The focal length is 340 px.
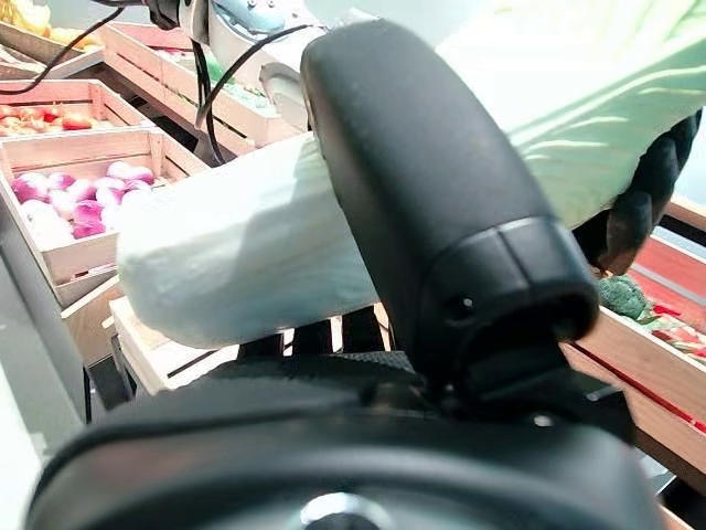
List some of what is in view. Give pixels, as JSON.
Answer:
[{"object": "stem", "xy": [231, 260]}]

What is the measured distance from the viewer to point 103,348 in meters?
0.595

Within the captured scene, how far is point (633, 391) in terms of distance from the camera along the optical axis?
405mm
